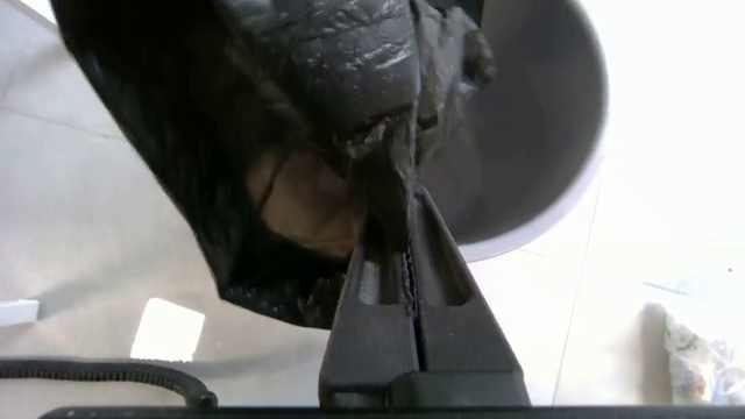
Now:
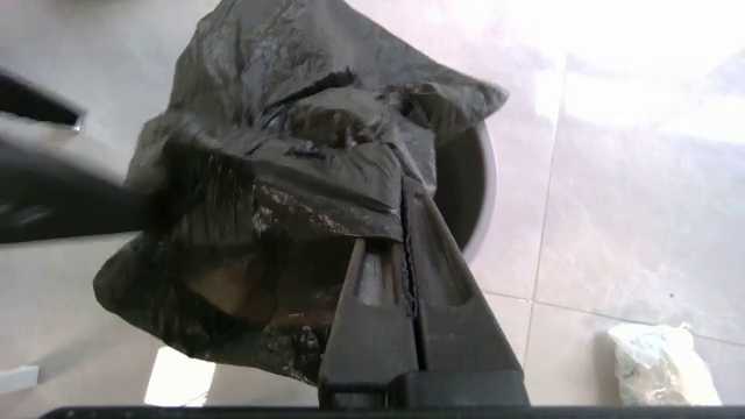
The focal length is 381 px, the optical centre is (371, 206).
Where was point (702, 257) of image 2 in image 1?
out of view
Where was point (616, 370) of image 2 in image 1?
[667, 343]
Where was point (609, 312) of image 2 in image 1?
[662, 283]
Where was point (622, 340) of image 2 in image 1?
[675, 314]
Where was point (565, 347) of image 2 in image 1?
[612, 316]
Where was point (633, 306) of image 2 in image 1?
[689, 278]
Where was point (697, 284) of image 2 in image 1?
out of view
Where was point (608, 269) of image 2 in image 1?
[664, 237]
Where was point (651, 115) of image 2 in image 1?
[726, 75]
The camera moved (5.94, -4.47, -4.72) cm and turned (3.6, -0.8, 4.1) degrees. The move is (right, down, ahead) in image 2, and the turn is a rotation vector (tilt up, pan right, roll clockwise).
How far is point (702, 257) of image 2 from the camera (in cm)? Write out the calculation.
Same point in image 1: out of view, so can't triangulate
Estimated depth ≈ 52.1 cm
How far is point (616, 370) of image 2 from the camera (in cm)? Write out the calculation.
Same point in image 1: (667, 343)
Lens distortion: small
With the camera's turn undone = (667, 343) rotated by (-3.6, 0.8, -4.1) degrees = (693, 350)
Shift in x = 693 - 616 = 77 px
Pixels from centre = 693 - 371 = 322 px
Depth = (focal length × move right - pixels from centre × move ahead) / shift = (381 × 5.94 - 322 × (-4.72)) / 77 = (2263.14 - (-1519.84)) / 77 = 3782.98 / 77 = 49.1 cm
